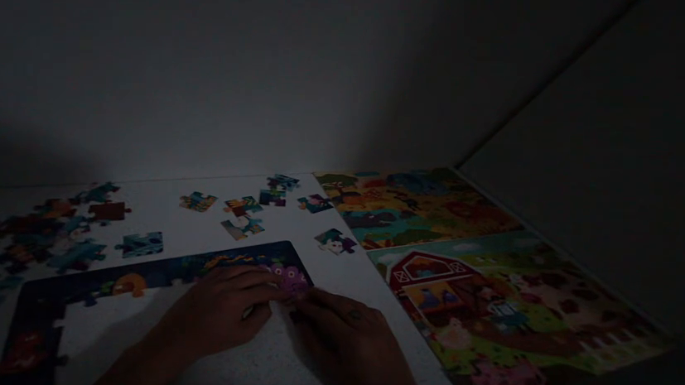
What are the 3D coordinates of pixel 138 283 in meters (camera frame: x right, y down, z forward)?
(-0.225, 0.132, 0.227)

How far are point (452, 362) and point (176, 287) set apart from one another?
12.31 inches

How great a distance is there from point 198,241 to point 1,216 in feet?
0.901

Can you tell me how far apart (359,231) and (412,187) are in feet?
0.657

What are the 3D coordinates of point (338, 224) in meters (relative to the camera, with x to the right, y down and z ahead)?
(-0.007, 0.065, 0.406)

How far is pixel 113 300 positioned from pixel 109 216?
0.164 metres

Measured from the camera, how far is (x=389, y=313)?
294 millimetres

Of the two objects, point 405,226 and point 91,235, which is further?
point 405,226

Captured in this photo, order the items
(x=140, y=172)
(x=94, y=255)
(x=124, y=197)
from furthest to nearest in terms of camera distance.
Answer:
(x=140, y=172) > (x=124, y=197) > (x=94, y=255)

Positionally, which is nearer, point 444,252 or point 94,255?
point 94,255

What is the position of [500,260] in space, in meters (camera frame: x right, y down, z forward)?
(0.228, 0.140, 0.439)

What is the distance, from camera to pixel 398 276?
350 millimetres

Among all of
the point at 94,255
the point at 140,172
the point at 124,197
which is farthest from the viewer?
the point at 140,172

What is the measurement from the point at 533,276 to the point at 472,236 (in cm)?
10.1

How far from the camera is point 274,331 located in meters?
0.235

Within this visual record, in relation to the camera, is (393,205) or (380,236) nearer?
(380,236)

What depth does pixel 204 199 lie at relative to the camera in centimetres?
37.1

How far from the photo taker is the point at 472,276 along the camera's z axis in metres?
0.390

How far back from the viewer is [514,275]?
1.381 feet

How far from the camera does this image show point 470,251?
17.21 inches

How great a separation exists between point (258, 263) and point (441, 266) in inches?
10.11

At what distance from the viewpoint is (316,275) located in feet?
1.020

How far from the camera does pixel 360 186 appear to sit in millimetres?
513
